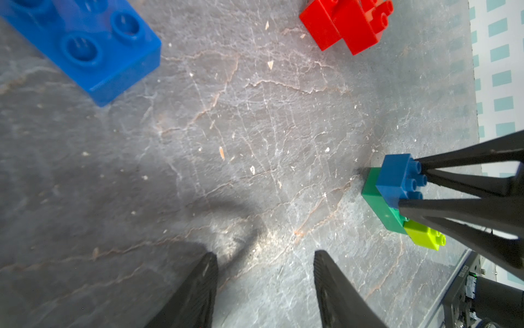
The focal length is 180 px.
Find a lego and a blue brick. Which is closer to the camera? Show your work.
Lego: pixel (353, 21), depth ≈ 12.4 cm
Blue brick: pixel (401, 180), depth ≈ 14.5 cm
Compare the depths: 12.4 < 14.5
Closer to the camera: lego
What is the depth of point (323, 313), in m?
0.082
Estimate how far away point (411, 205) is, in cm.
14.2
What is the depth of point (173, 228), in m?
0.089
